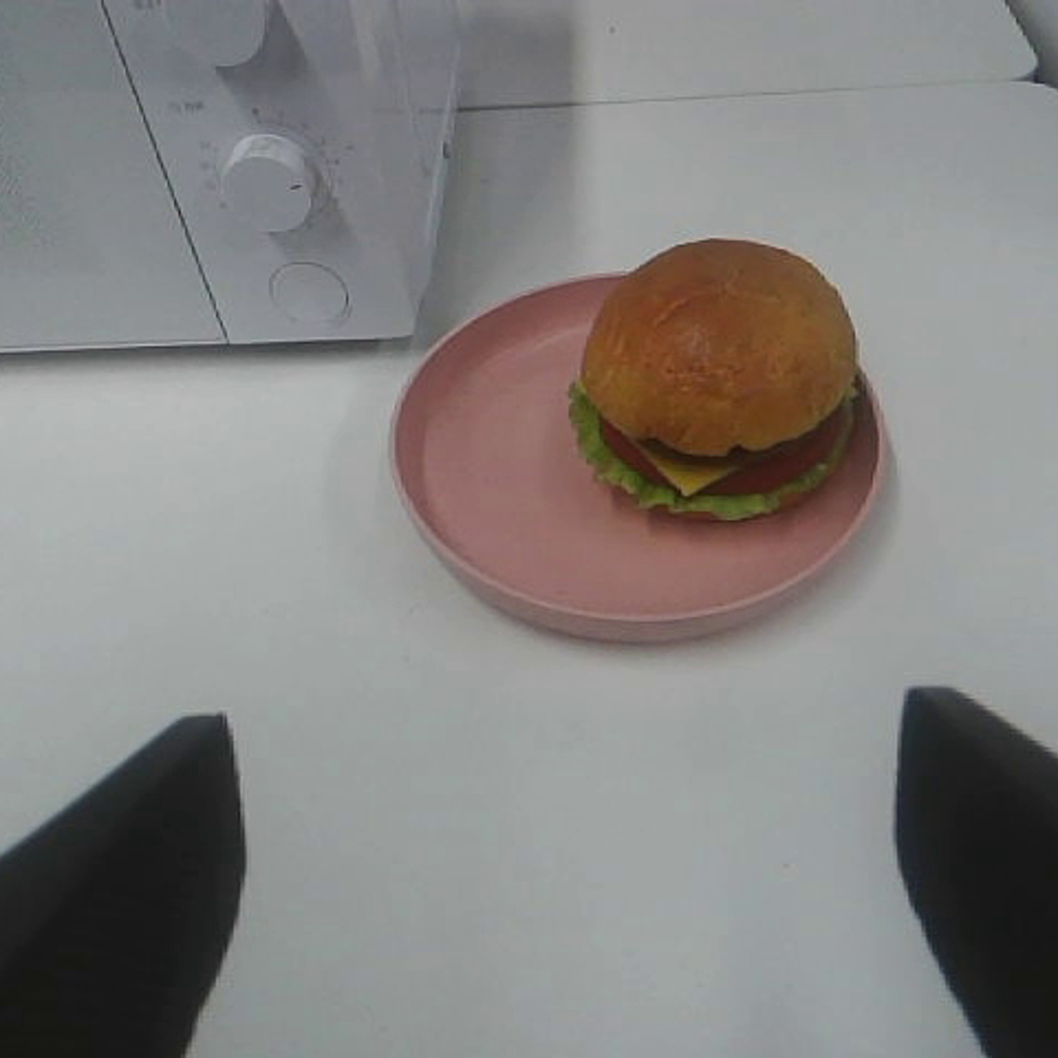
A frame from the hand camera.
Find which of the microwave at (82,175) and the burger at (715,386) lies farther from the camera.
The microwave is more distant.

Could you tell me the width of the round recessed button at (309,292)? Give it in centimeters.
I'd say 3.4 centimeters.

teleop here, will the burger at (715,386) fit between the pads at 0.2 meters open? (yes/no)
yes

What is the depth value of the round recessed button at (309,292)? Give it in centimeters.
Around 50.8 centimeters.

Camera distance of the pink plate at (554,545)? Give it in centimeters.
I'd estimate 44.9 centimeters.

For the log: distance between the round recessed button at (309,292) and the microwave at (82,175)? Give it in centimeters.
That's roughly 10.3 centimeters.

